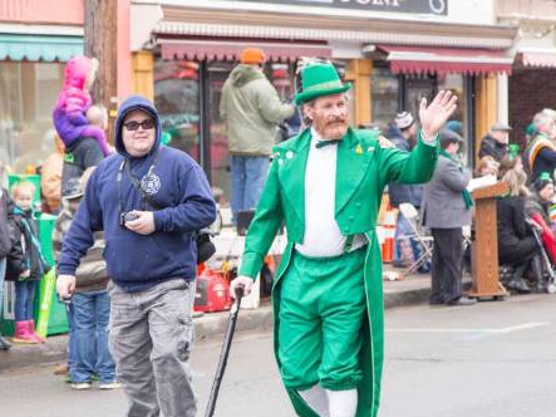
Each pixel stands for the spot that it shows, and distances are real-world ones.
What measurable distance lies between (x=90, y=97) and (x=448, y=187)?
407 cm

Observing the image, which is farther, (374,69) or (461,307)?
(374,69)

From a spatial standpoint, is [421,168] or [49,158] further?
[49,158]

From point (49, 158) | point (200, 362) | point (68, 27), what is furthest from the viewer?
point (68, 27)

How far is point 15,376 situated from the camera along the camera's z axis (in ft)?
40.1

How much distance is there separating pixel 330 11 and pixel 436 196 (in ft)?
24.4

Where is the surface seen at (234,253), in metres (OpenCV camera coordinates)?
(-0.40, 0.41, 15.40)

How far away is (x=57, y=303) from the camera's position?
13.5 m

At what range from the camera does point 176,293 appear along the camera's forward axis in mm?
8168

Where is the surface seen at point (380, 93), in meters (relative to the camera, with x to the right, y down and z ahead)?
(1.53, -1.71, 24.99)

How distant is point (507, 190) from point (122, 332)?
9495 millimetres

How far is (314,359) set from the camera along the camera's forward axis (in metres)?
7.58

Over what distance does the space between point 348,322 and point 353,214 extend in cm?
49

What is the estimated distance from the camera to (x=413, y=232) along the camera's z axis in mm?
18631

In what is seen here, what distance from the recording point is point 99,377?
11.3 meters

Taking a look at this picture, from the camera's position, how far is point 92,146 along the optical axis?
13.0 m

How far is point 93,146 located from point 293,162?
557 cm

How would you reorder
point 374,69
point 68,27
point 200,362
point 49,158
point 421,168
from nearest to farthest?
point 421,168 < point 200,362 < point 49,158 < point 68,27 < point 374,69

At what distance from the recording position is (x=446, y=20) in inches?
1012

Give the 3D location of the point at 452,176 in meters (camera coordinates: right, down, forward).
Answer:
(1.69, -0.31, 16.28)

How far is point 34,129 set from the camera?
1982cm

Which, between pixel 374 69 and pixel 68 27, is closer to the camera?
pixel 68 27

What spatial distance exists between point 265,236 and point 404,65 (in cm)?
1632
